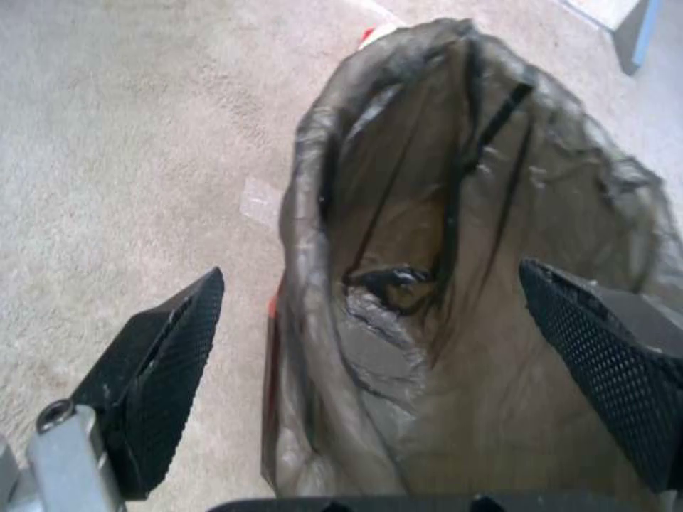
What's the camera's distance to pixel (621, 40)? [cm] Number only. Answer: 93.3
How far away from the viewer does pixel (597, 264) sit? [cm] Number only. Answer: 26.3
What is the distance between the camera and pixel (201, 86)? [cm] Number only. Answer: 47.2
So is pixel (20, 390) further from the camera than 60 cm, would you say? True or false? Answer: false
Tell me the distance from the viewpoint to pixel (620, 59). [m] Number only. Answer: 0.915
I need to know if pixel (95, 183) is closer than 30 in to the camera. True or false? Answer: true
